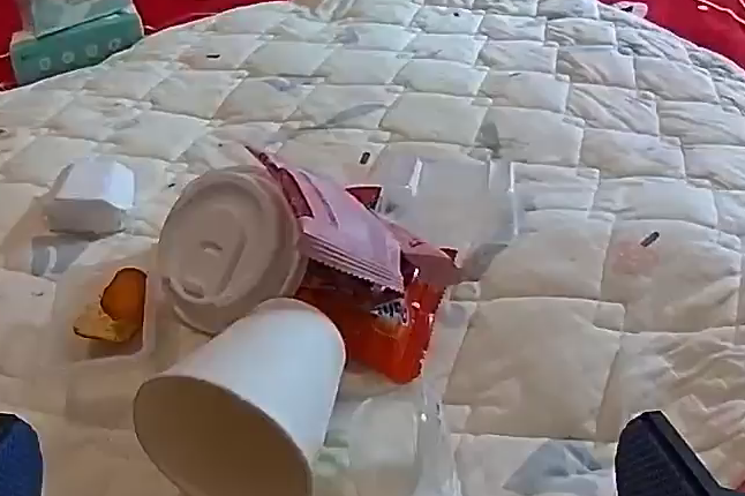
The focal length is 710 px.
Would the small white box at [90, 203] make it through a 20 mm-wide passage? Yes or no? No.
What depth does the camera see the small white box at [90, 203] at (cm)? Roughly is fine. 45 cm.
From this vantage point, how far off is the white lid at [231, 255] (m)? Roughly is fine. 0.36 m.
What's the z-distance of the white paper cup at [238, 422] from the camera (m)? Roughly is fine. 0.25 m.
